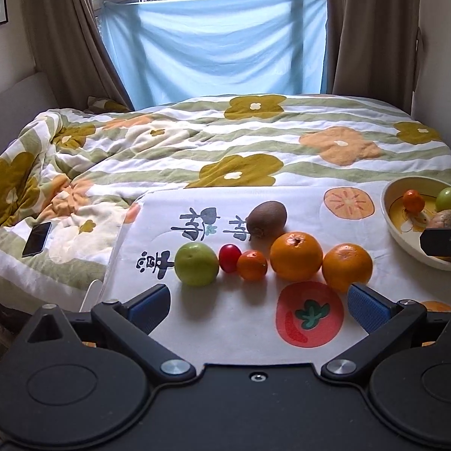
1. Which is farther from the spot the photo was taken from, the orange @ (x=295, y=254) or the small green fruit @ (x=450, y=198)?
the small green fruit
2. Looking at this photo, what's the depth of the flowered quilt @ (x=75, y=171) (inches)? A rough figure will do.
35in
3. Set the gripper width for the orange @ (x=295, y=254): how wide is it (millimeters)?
59mm
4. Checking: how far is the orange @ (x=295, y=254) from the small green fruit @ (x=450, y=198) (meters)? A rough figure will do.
0.26m
